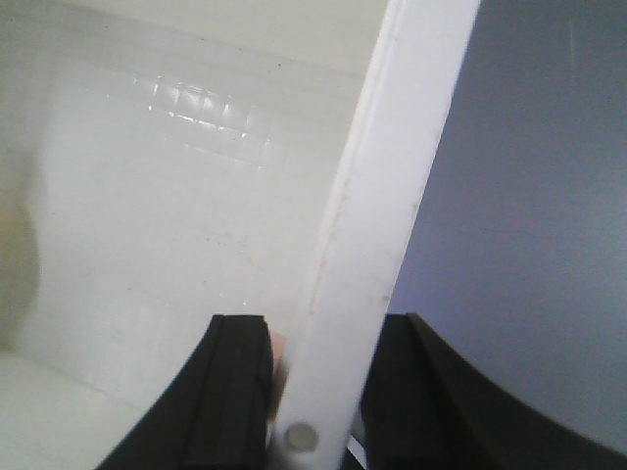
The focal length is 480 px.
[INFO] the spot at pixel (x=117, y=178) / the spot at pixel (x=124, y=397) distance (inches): 5.9
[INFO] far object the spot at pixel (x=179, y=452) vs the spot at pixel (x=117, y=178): spot at pixel (x=117, y=178)
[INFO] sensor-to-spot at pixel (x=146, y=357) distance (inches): 12.9
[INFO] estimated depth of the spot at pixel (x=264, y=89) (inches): 12.7
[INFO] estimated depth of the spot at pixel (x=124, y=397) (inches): 13.0
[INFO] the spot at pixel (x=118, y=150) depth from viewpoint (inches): 13.2
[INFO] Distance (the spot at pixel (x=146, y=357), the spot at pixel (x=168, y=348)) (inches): 0.7
